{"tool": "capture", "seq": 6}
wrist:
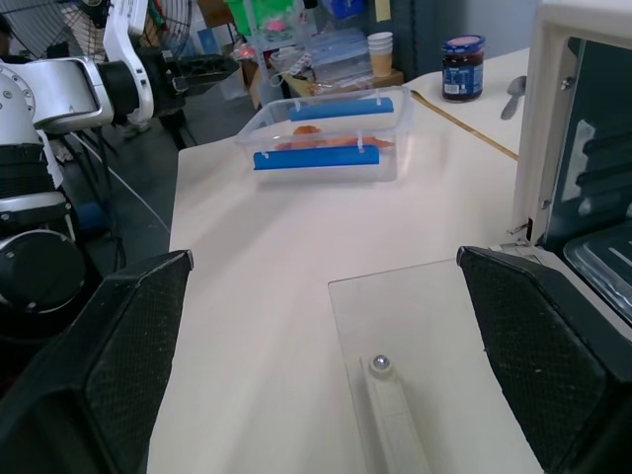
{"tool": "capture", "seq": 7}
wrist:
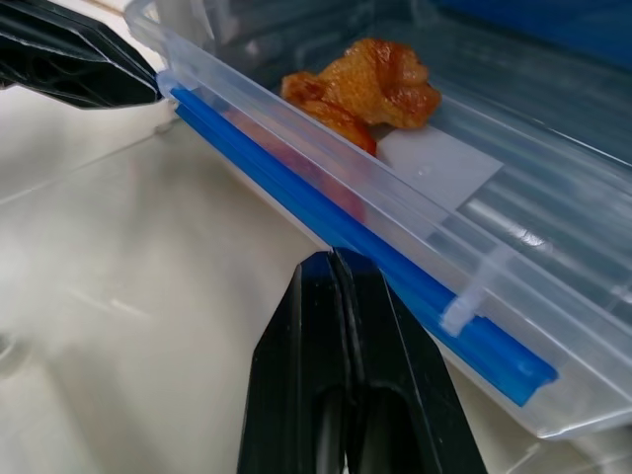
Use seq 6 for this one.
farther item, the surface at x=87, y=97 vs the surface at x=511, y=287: The surface at x=87, y=97
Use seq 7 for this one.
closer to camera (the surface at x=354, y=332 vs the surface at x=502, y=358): The surface at x=354, y=332
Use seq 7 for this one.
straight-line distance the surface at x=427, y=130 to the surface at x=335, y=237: 4.5 inches
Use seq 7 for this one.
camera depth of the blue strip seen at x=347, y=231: 4.3 inches
